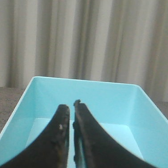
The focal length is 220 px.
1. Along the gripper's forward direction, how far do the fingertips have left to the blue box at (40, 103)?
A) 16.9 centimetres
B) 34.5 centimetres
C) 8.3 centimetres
B
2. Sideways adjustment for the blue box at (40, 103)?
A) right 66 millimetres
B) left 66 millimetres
B
